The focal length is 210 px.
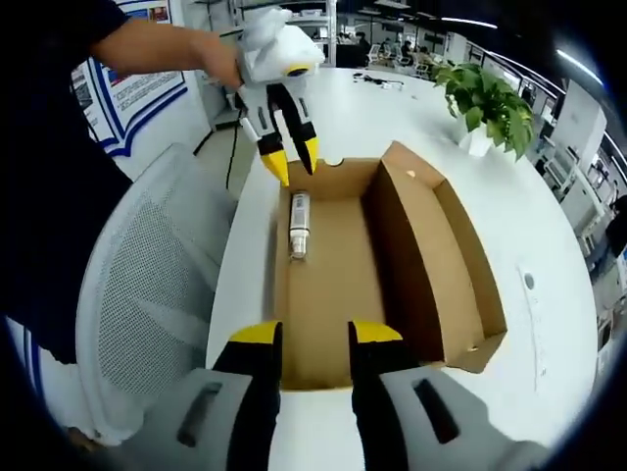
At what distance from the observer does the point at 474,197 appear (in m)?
0.375

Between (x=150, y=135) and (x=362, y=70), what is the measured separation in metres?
1.738

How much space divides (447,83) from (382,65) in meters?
5.844

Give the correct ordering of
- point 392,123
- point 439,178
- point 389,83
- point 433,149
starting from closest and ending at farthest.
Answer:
point 439,178, point 433,149, point 392,123, point 389,83

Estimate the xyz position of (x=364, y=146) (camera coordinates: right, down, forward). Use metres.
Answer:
(0.128, -0.215, 0.480)

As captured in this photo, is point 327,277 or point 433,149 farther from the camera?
point 433,149

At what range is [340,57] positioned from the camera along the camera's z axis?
179.1 centimetres

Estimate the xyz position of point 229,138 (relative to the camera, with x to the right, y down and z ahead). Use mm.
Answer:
(-946, -1039, 2008)

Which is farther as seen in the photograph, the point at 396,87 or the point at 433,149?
the point at 396,87

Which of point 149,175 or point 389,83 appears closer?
point 149,175

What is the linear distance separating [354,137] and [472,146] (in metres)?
0.395

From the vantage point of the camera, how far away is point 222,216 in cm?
36.2

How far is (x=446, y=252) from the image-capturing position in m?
0.242

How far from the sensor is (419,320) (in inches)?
7.37

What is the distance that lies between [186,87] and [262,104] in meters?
2.152

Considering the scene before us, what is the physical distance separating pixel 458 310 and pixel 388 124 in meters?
0.583

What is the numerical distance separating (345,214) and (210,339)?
288 millimetres

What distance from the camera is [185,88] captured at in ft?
4.540

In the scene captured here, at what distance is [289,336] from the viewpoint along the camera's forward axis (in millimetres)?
233

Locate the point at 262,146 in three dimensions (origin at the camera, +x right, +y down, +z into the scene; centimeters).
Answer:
(-5.8, -9.4, 21.0)

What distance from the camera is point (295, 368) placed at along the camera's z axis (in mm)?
209

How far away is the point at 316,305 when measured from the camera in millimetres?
258

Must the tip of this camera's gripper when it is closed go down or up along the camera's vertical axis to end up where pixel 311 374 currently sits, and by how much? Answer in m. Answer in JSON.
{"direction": "down", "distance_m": 0.115}

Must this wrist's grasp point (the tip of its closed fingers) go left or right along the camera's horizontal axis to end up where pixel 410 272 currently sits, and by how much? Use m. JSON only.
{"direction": "right", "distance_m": 0.101}

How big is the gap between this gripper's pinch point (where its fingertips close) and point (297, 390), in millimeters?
78

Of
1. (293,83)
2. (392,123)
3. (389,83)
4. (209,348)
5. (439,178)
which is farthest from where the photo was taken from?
(389,83)

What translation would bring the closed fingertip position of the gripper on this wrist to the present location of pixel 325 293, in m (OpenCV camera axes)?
(0.004, 0.028, 0.139)
